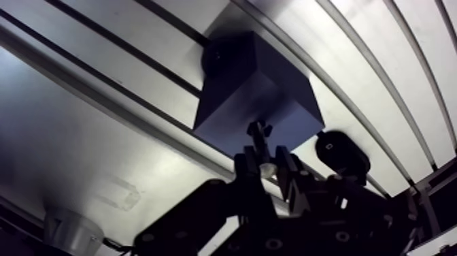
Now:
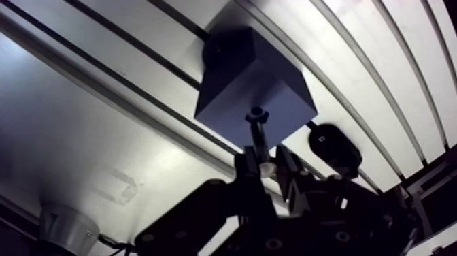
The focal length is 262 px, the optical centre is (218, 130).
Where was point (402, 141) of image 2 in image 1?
[412, 147]
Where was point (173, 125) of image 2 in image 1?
[174, 133]
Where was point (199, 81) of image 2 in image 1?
[199, 89]
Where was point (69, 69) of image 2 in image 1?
[65, 77]
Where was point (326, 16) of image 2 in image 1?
[334, 18]
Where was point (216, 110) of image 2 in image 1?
[216, 124]
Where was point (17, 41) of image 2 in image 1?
[11, 50]
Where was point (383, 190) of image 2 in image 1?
[392, 195]
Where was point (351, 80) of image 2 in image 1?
[361, 85]
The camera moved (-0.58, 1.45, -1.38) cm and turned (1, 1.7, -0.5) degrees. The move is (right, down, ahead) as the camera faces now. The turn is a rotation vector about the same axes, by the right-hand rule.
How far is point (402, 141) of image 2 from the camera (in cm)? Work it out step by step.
Same point in image 1: (412, 147)
Lens distortion: too large to triangulate
Depth by eye: about 31.2 cm
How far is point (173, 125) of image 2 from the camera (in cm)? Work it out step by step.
Same point in image 1: (174, 133)
Lens distortion: small
Corrected for the turn = (174, 133) rotated by (-1, -1.7, 0.5) degrees = (166, 137)
Shift in y = 137 - 125 = 12 px
Pixels from centre = 137 - 130 = 7 px
Depth = (focal length * move down - pixels from centre * move ahead) / shift = (262 * 1.45 - 7 * (-1.38)) / 12 = (379.9 - (-9.66)) / 12 = 389.56 / 12 = 32.5 cm
